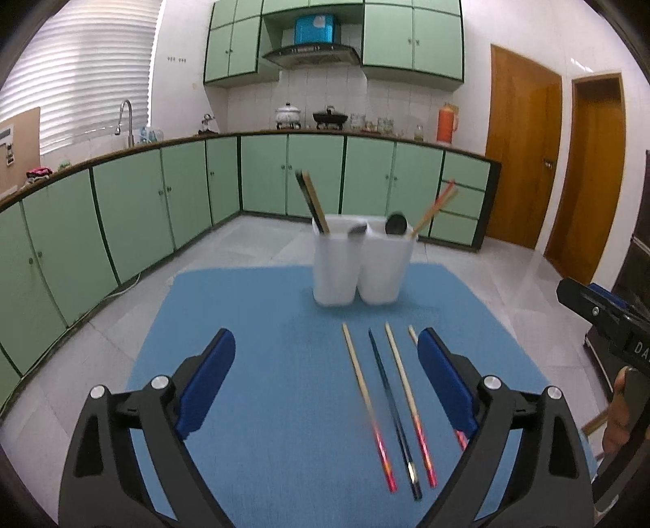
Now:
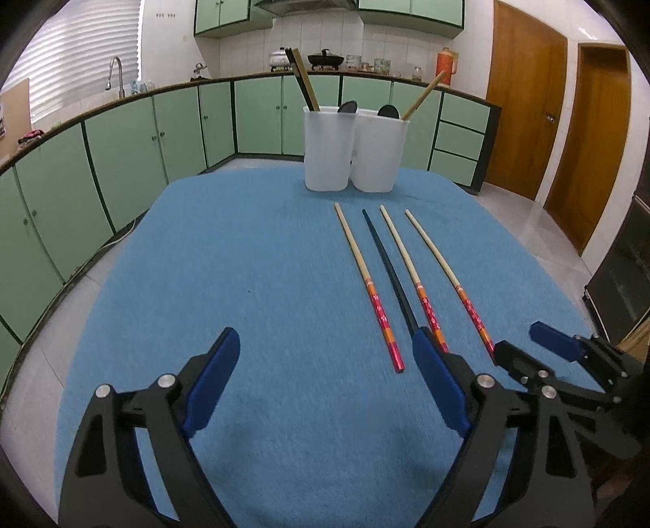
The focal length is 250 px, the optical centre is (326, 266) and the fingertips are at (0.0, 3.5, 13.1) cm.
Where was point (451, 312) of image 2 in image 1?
[441, 439]
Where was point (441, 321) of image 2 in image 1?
[432, 448]
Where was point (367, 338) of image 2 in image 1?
[368, 468]
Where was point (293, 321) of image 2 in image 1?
[302, 454]
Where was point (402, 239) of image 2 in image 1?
[404, 366]
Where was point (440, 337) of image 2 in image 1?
[430, 462]
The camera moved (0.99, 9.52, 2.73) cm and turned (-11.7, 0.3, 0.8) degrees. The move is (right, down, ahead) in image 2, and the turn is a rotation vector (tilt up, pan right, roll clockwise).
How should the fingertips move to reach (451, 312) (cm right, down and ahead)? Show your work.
Same point in image 1: (441, 439)
Lens distortion: too large to triangulate
Depth ≈ 20.4 cm
Right of the camera ≈ 11.4 cm
Down from the camera ≈ 4.2 cm
Offset = (right, down, depth) - fingertips = (11.4, 4.2, 20.4) - (0.0, 3.5, 13.1) = (11.4, 0.7, 7.3) cm
Between the fingers? no
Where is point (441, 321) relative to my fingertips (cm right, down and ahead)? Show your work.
Same point in image 1: (432, 448)
Lens distortion: too large to triangulate
Depth ≈ 19.7 cm
Right of the camera ≈ 10.0 cm
Down from the camera ≈ 4.7 cm
Offset = (right, down, depth) - fingertips = (10.0, 4.7, 19.7) - (0.0, 3.5, 13.1) = (10.0, 1.2, 6.6) cm
Between the fingers? no
